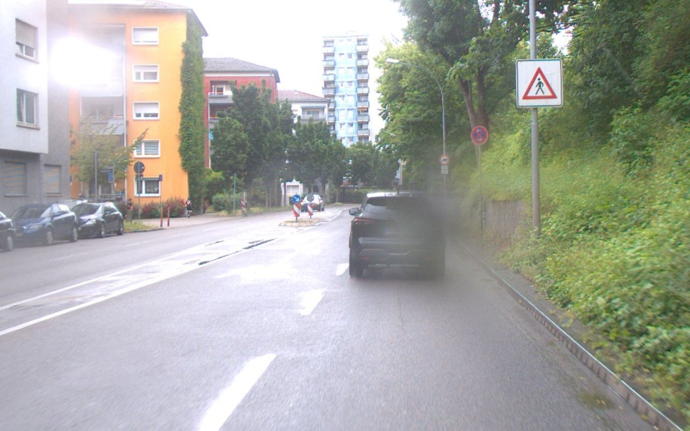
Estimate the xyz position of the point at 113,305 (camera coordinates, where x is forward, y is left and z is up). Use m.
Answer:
(12.95, 3.27, -1.21)

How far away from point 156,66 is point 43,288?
56506mm

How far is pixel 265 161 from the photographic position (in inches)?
3147

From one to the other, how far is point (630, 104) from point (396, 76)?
5903 centimetres

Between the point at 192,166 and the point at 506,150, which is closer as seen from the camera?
the point at 506,150

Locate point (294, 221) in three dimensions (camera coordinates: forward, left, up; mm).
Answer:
(43673, 2424, -283)

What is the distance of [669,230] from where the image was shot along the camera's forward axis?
29.8ft

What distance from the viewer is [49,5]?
44415 mm

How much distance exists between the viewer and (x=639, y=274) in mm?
7590

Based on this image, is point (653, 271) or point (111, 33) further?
point (111, 33)

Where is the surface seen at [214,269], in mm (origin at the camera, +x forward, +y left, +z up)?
(18945, 2713, -1082)

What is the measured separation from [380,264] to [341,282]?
2.61ft

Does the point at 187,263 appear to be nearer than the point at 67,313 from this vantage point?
No

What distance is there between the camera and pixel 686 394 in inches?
243

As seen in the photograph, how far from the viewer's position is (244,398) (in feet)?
22.7

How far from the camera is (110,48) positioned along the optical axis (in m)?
68.4

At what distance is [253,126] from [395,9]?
97.2 feet

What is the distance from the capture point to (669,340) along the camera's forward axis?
628 centimetres

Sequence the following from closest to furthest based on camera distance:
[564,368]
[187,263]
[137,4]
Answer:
1. [564,368]
2. [187,263]
3. [137,4]

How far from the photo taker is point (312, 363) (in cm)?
838

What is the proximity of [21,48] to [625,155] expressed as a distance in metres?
32.2

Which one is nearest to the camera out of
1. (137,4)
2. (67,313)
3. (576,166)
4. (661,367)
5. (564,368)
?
(661,367)

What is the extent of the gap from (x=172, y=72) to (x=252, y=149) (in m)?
11.4
